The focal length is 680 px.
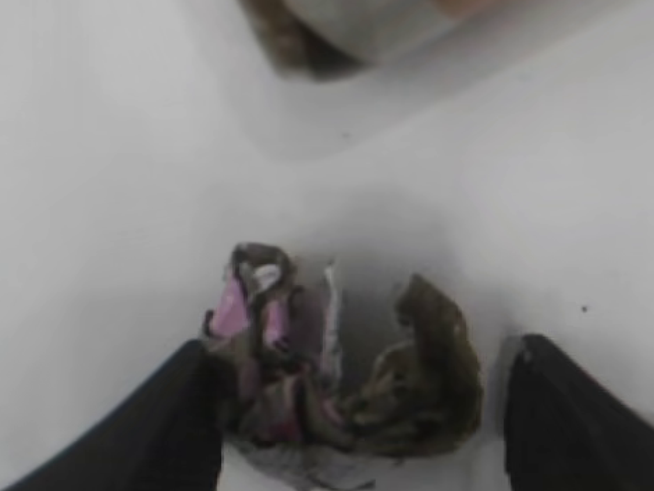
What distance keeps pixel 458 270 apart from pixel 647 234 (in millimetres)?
34

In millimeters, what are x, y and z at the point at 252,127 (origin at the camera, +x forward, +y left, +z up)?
(120, 13, 21)

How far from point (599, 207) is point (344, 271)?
47 millimetres

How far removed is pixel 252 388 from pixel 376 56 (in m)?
0.053

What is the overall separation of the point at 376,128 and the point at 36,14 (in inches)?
2.42

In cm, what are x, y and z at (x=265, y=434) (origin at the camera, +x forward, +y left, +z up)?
(10.3, 0.9, -2.8)

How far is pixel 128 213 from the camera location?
123 millimetres

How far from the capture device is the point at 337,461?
0.103 meters

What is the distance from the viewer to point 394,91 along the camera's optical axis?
0.118 metres

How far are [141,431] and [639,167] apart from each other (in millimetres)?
91

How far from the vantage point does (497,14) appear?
0.115 meters

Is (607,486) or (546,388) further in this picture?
(546,388)

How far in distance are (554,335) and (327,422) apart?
1.88 inches

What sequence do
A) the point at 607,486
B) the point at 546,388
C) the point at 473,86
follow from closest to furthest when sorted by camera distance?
the point at 607,486
the point at 546,388
the point at 473,86

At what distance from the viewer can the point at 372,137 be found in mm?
119

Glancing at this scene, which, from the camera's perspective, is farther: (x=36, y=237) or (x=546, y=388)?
(x=36, y=237)

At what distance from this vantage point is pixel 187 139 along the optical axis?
121mm

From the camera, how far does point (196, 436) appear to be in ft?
0.342

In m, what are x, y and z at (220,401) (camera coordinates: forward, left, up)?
(0.109, 0.016, -0.024)

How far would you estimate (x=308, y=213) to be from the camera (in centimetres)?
12.2

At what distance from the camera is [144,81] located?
0.120m

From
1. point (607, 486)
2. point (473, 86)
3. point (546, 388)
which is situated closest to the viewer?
point (607, 486)

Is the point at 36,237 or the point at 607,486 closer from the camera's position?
the point at 607,486
